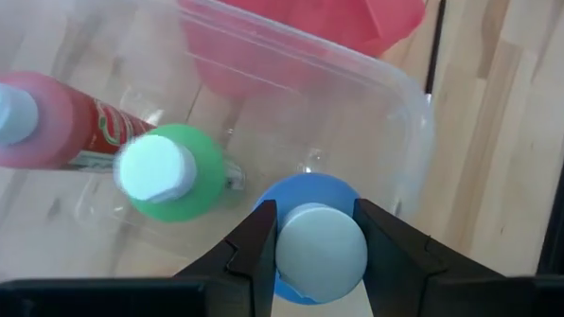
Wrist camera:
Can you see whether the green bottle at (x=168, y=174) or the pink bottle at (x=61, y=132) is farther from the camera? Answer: the pink bottle
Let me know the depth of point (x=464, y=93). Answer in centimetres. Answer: ~30.3 centimetres
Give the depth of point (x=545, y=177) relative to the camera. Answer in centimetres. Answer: ~29.6 centimetres
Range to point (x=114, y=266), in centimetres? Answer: ~27.6 centimetres
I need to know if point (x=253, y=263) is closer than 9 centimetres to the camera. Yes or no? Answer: yes
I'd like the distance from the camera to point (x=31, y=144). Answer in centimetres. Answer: ~14.8 centimetres
